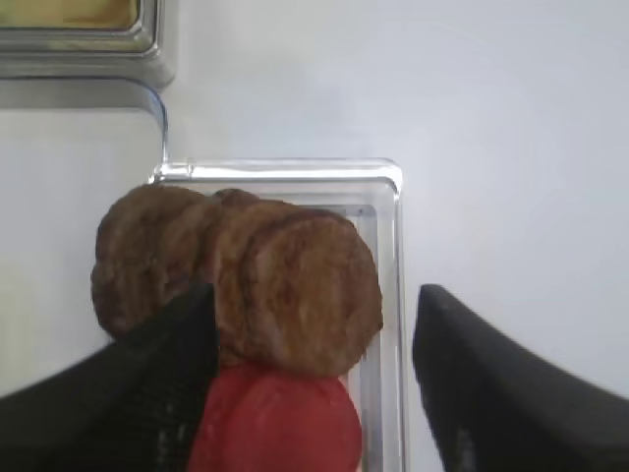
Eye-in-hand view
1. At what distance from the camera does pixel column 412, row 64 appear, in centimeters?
31 centimeters
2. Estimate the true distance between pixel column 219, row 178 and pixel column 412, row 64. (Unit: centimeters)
15 centimeters
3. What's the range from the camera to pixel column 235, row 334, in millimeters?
231 millimeters
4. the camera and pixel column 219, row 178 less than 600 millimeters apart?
Yes
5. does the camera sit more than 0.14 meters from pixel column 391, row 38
Yes
